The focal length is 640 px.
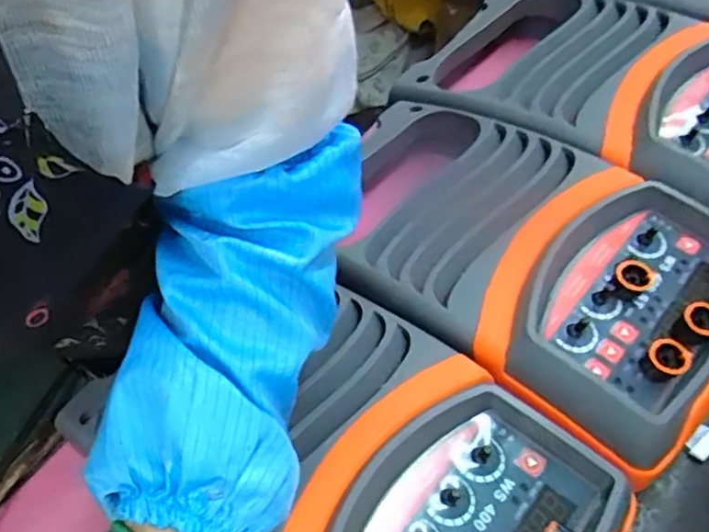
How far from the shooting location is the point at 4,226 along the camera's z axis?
0.214 meters

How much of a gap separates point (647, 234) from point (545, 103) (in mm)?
142

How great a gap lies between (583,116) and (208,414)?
402 mm

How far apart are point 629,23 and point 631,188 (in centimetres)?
18.6

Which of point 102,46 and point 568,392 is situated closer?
point 102,46

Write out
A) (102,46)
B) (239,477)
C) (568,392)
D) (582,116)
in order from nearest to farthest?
1. (102,46)
2. (239,477)
3. (568,392)
4. (582,116)

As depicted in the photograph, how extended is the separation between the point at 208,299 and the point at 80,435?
0.177 meters

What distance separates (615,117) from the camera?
53.6 cm

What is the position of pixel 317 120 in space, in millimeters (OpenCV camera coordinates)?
(-18, -60, 281)

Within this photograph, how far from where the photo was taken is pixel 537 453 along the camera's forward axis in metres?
0.378

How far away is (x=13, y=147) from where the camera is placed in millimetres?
194

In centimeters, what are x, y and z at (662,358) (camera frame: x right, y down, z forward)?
(18.8, 6.1, 42.3)

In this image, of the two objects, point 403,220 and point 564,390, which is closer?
point 564,390

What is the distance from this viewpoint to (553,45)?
60.4cm

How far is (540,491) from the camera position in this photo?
0.369m

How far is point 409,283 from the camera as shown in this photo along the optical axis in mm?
440

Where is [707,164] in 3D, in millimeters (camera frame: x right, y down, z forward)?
(254, -69, 522)

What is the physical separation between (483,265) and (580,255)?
0.070 metres

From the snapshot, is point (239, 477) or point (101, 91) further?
point (239, 477)

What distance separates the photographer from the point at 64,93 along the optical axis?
207 mm

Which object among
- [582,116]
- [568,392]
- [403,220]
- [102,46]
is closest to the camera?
[102,46]

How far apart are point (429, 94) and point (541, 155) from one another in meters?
0.124

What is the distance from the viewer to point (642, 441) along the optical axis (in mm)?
395
